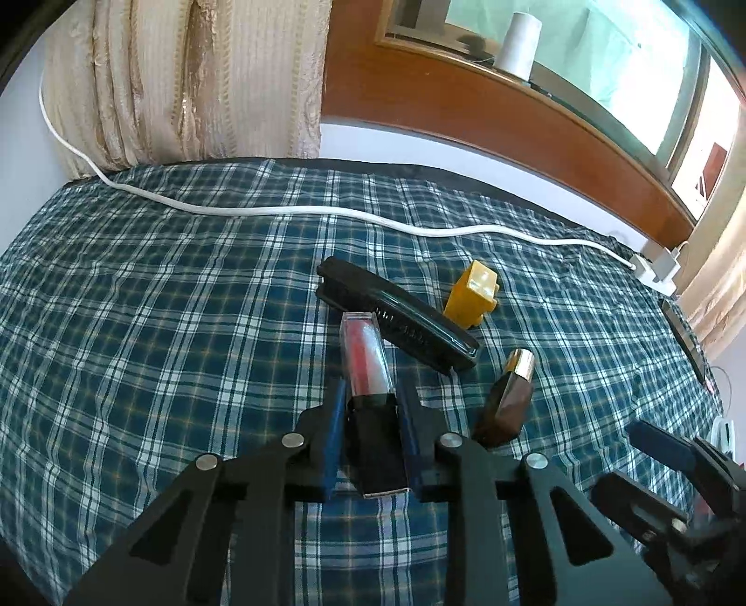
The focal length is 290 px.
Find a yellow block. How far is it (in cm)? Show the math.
Pixel: (472, 299)
Edges: (455, 283), (492, 310)
Apparent span = sqrt((492 - 455)**2 + (310 - 283)**2) = 46 px
Physical span ~ 2.7 cm
Depth = focal length * physical span / apparent span = 290 * 2.7 / 46 = 17.0 cm
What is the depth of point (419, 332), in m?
0.144
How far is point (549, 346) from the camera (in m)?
0.182
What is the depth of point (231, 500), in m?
0.062
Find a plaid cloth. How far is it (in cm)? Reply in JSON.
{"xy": [159, 335], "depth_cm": 13.3}
